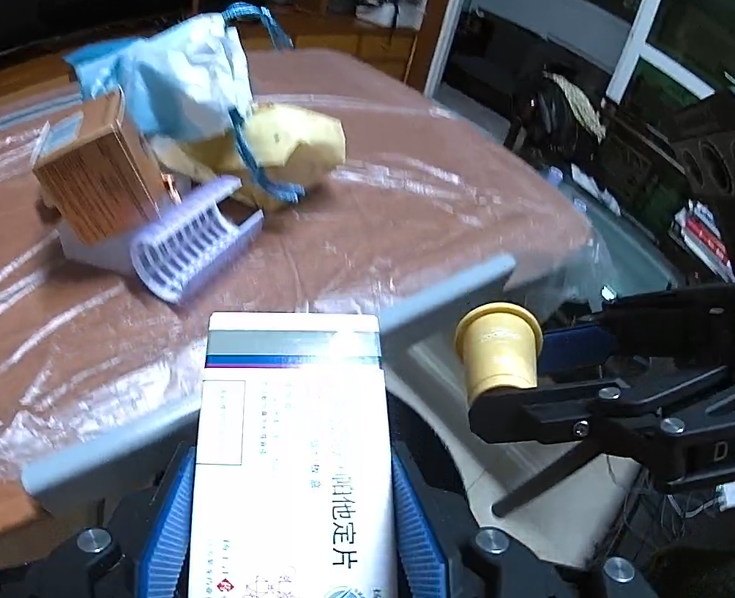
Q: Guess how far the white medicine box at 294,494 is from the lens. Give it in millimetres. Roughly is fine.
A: 105mm
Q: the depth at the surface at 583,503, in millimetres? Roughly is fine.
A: 1033mm
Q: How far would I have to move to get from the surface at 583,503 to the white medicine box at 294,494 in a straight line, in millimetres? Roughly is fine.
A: 1217mm
